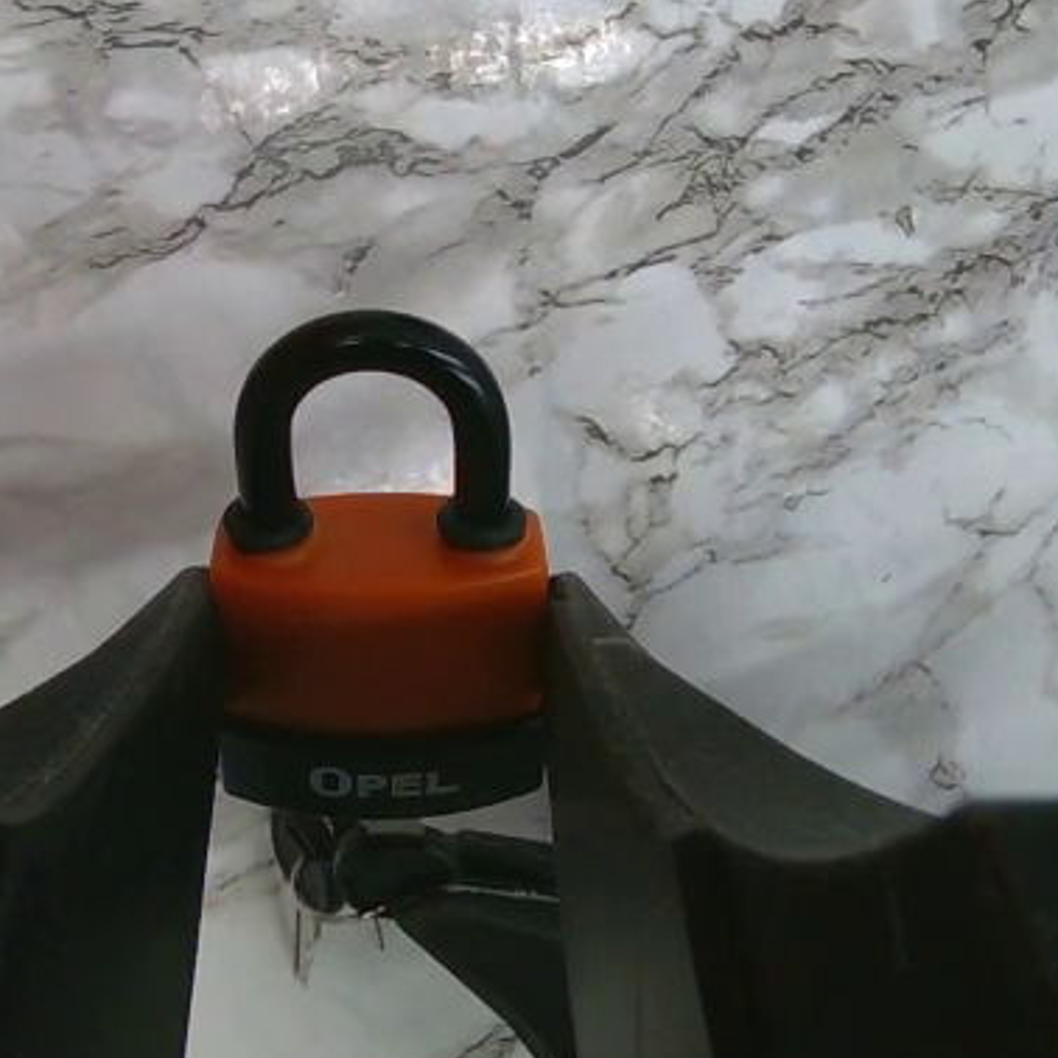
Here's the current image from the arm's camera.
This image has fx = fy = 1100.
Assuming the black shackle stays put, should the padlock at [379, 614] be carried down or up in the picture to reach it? up
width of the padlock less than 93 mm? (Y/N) Y
